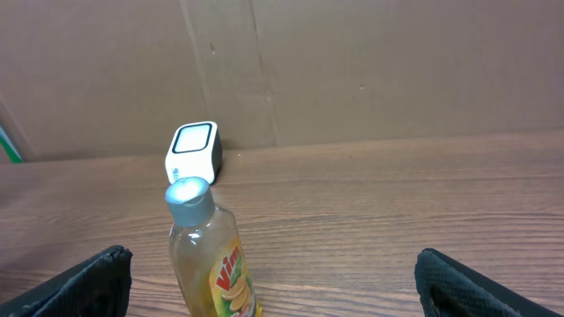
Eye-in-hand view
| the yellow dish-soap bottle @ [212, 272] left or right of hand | left |
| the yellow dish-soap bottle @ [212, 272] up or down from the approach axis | down |
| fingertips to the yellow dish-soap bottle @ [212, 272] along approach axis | 0.088 metres |
